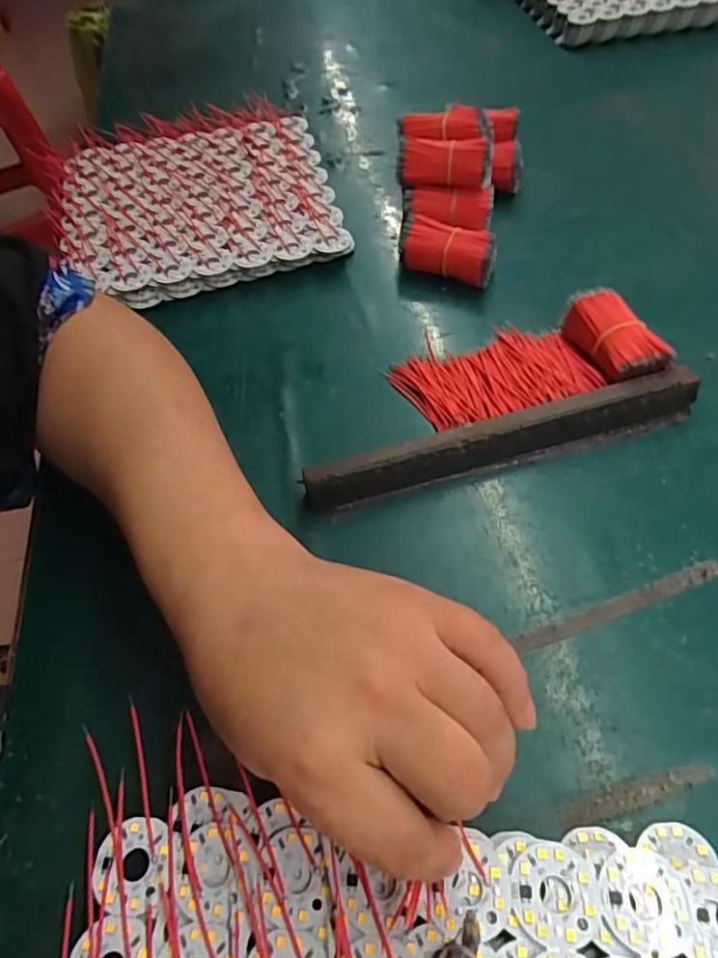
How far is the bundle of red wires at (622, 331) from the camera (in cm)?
37.2
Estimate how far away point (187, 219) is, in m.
0.493
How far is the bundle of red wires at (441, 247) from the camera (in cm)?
43.9
